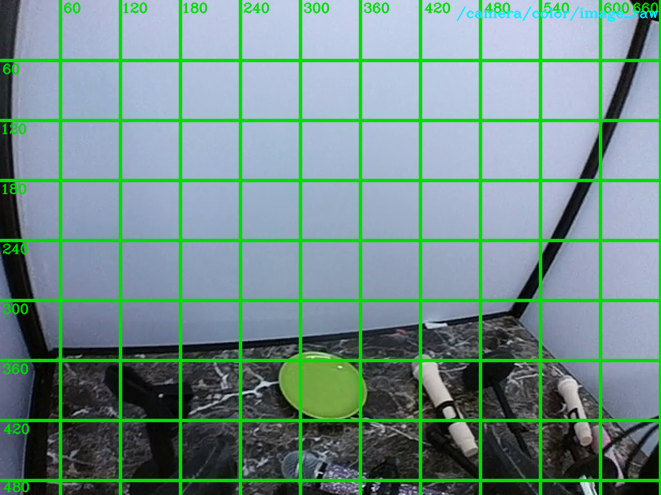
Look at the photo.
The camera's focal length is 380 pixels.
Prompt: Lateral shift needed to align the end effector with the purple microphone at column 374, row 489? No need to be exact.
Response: Looks like 29 mm right.

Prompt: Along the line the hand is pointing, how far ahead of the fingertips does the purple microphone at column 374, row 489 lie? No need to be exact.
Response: Estimated 206 mm.

